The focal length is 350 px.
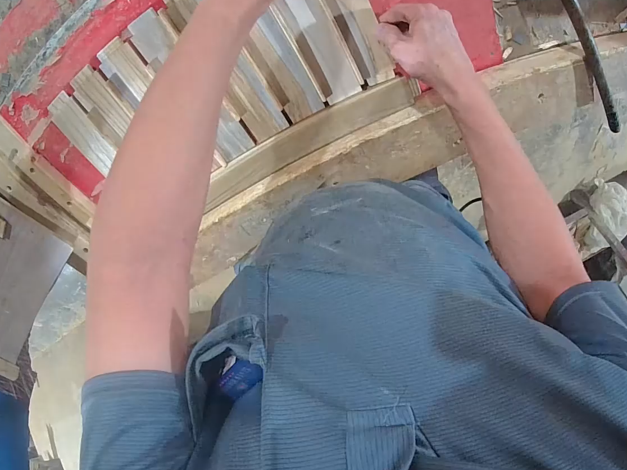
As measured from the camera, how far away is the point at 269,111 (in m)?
0.412

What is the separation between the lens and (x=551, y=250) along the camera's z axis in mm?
278

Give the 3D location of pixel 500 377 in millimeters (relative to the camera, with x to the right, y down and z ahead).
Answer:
(102, 77, 158)

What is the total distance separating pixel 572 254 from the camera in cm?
26.9

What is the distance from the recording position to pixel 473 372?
0.542ft

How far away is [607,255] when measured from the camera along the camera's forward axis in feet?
6.770

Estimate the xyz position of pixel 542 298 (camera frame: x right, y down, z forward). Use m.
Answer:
(0.222, 0.058, 0.278)

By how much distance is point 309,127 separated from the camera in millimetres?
428

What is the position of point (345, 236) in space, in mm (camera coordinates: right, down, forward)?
(24, 1, 268)

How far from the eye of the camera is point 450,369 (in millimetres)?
170

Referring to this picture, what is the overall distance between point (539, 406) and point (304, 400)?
0.128 m

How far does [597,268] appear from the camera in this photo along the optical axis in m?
2.199

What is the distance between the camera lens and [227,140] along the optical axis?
0.431 meters

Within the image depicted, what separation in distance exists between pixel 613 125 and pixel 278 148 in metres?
0.546

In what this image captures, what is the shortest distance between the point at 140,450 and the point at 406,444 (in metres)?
0.144
